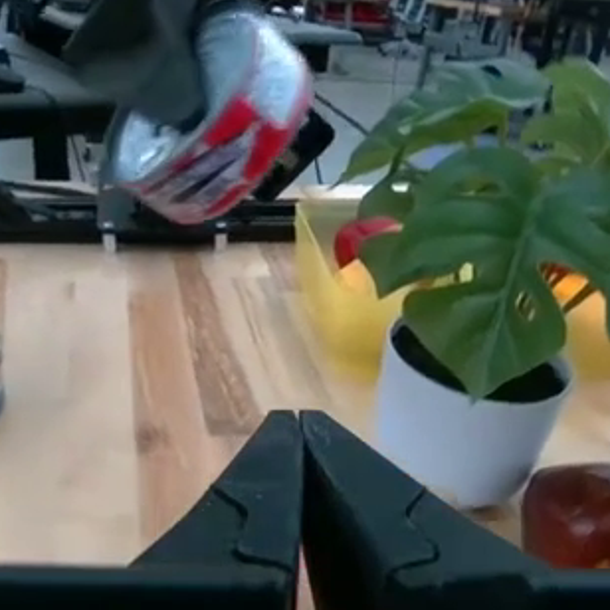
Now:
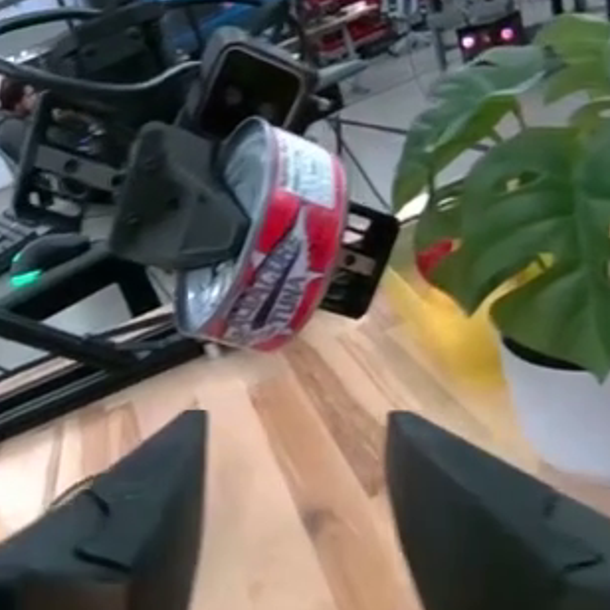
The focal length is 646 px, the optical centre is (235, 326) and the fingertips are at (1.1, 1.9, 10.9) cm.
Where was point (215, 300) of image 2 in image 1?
[146, 163]
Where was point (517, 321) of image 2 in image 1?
[424, 319]
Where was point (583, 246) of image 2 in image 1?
[511, 272]
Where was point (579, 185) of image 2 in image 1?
[532, 215]
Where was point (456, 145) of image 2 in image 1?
[430, 137]
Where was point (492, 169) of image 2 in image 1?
[460, 168]
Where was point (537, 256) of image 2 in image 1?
[467, 266]
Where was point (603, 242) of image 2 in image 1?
[529, 275]
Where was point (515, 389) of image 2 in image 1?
[384, 387]
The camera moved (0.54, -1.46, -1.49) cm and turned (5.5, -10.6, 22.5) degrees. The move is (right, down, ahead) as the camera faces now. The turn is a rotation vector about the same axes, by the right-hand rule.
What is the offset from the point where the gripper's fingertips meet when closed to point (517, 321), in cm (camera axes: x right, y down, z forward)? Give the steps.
In image 1: (424, 319)
Lens distortion: small
Without the rotation = (424, 319) rotated by (-5.5, 10.6, -22.5) degrees = (553, 280)
Shift in y = 280 − 321 = -41 px
Pixels from centre = 280 − 326 = -46 px
Depth = (focal length × move down − pixels from centre × move ahead) ÷ shift = (646 × (-1.46) − (-46) × (-1.49)) ÷ (-41) = (-943.16 − 68.54) ÷ (-41) = -1011.7 ÷ (-41) = 24.7 cm
Right of the camera = (x − centre x) × depth ÷ focal length = (517 − 235) × 24.7 ÷ 646 = 10.8 cm
Down from the camera = (y − centre y) × depth ÷ focal length = (321 − 326) × 24.7 ÷ 646 = -0.2 cm
Offset = (right, down, depth) − fingertips = (10.8, -0.2, 24.7) − (1.1, 1.9, 10.9) = (9.7, -2.1, 13.8) cm
If I closed now, would that point be between the fingertips? no
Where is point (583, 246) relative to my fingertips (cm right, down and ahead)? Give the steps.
In image 1: (511, 272)
Lens distortion: small
Without the rotation = (511, 272) rotated by (-5.5, 10.6, -22.5) degrees = (624, 196)
Shift in y = 196 − 246 = -50 px
Pixels from centre = 196 − 326 = -130 px
Depth = (focal length × move down − pixels from centre × move ahead) ÷ shift = (646 × (-1.46) − (-130) × (-1.49)) ÷ (-50) = (-943.16 − 193.7) ÷ (-50) = -1136.86 ÷ (-50) = 22.7 cm
Right of the camera = (x − centre x) × depth ÷ focal length = (583 − 235) × 22.7 ÷ 646 = 12.2 cm
Down from the camera = (y − centre y) × depth ÷ focal length = (246 − 326) × 22.7 ÷ 646 = -2.8 cm
Offset = (right, down, depth) − fingertips = (12.2, -2.8, 22.7) − (1.1, 1.9, 10.9) = (11.1, -4.7, 11.8) cm
If I closed now, would that point be between the fingertips? no
